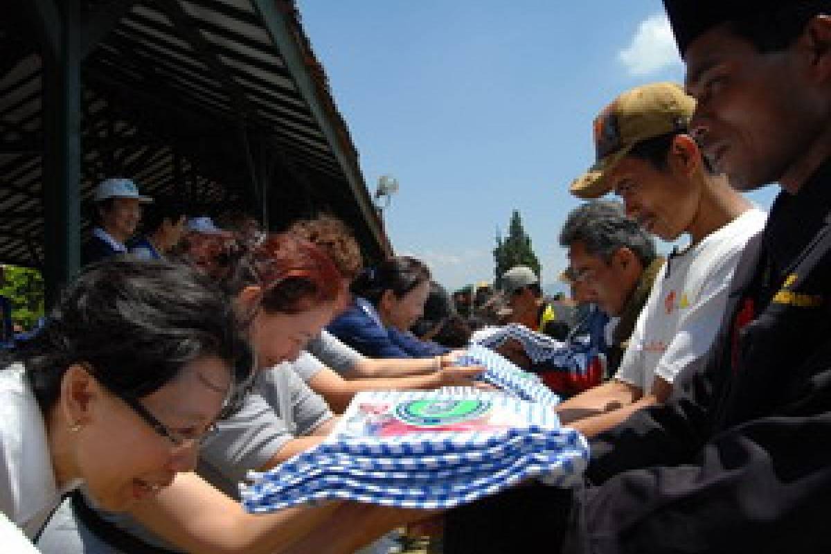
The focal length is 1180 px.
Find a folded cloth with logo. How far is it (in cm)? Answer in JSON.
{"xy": [425, 453], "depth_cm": 149.1}
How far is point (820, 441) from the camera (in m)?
1.338
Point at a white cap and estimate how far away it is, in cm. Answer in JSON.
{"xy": [119, 190], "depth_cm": 465.0}
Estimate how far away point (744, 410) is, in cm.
147.8
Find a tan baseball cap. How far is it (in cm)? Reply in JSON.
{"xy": [632, 129], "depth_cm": 210.5}
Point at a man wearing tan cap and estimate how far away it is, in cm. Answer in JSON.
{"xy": [665, 212], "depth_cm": 217.5}
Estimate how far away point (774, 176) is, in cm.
160.5
